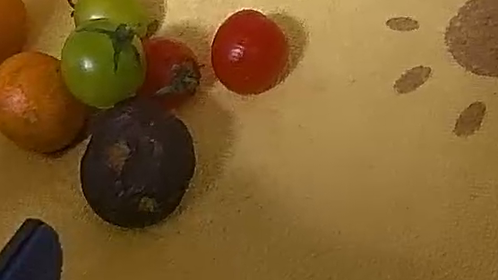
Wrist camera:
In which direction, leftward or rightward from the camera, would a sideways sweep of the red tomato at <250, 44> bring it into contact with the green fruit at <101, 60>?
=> leftward
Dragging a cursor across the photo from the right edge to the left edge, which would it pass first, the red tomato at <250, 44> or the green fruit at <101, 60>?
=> the red tomato
